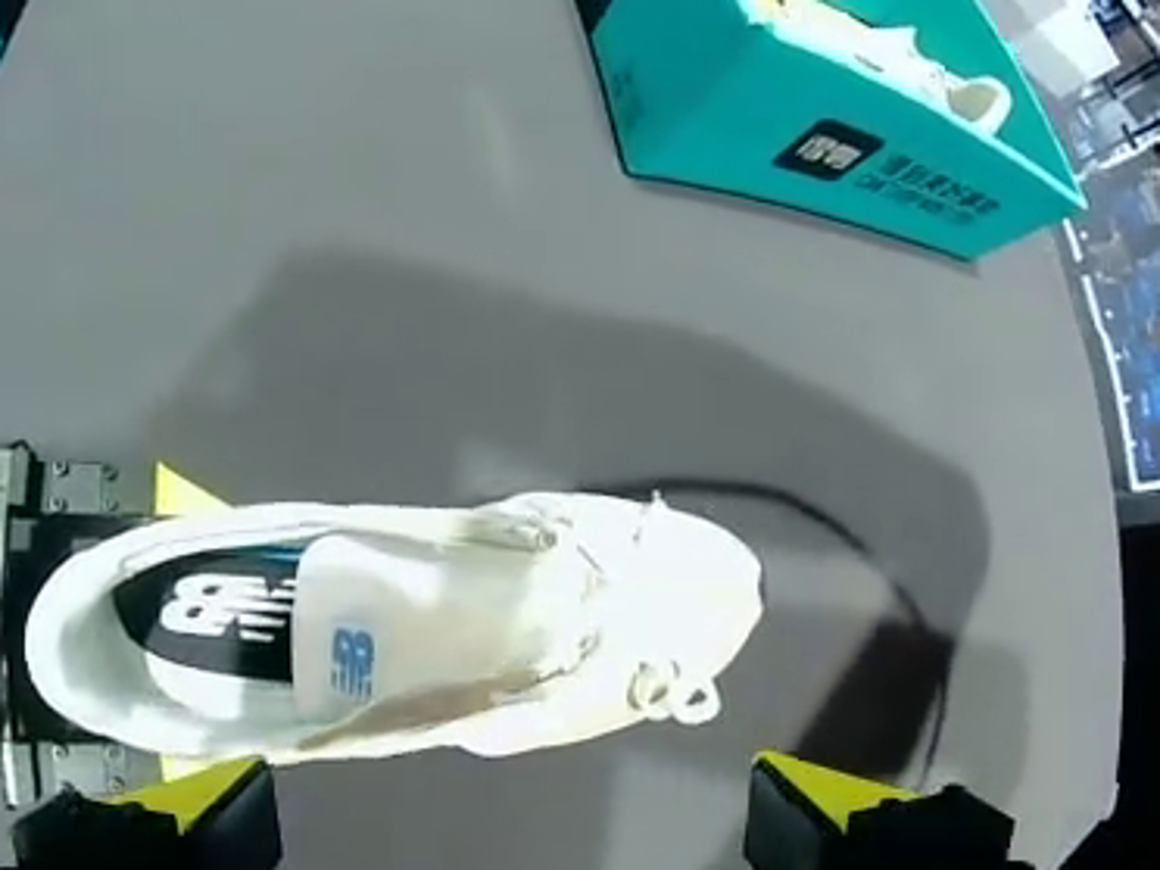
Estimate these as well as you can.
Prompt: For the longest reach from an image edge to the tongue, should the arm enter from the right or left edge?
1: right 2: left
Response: 1: right

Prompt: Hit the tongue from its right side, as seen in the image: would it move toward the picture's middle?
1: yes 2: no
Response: 2: no

